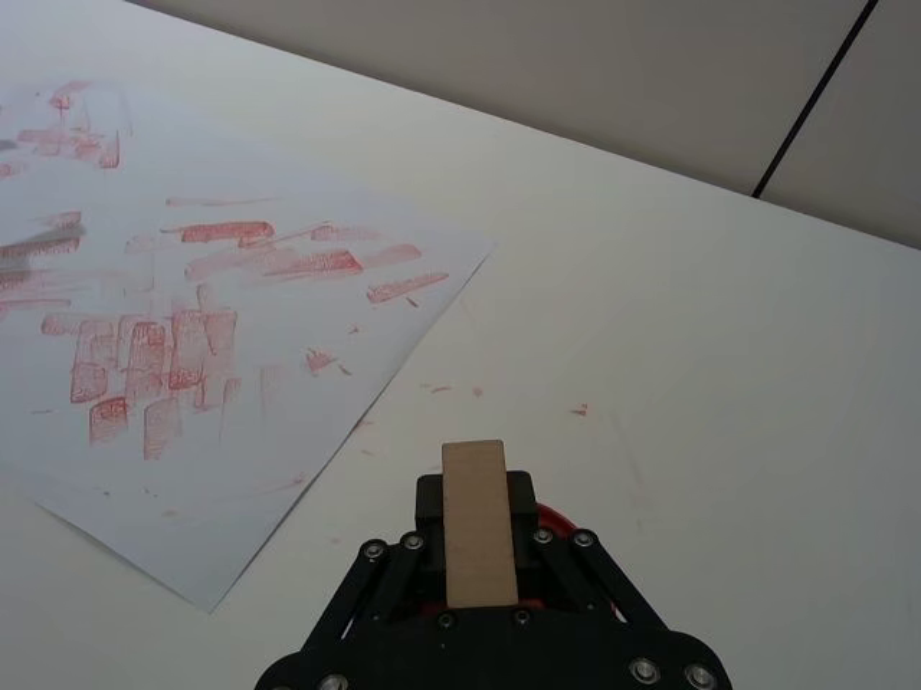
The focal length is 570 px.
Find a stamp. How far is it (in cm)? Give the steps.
Position in the image: (475, 523)
Opposite edges: (443, 525), (512, 522)
Apparent size = sqrt((512 - 443)**2 + (525 - 522)**2) = 69 px
True size ~ 1.8 cm
Depth = focal length * true size / apparent size = 570 * 1.8 / 69 = 14.9 cm
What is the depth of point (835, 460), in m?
0.241
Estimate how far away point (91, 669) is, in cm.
15.8
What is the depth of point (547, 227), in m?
0.323
